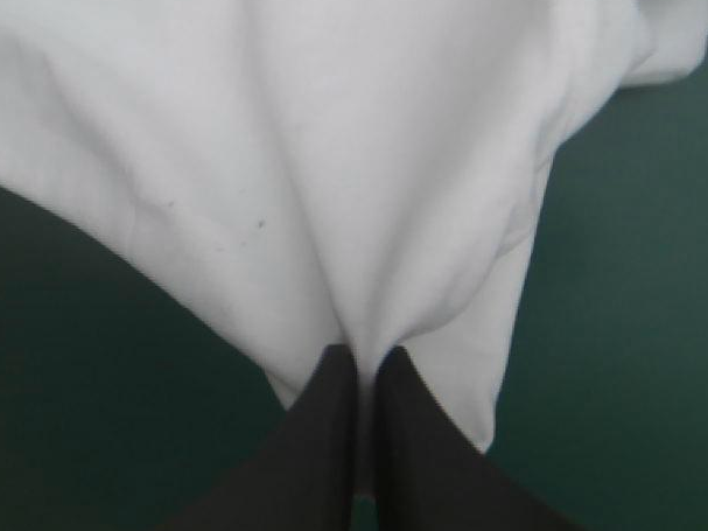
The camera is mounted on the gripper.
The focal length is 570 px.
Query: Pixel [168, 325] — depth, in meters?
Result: 0.249 m
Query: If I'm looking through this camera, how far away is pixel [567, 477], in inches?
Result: 9.1 in
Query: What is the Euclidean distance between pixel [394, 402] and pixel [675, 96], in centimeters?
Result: 16.3 cm
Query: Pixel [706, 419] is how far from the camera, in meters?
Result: 0.215 m
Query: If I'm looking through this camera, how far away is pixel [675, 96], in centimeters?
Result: 19.4 cm
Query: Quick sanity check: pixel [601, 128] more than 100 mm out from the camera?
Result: yes
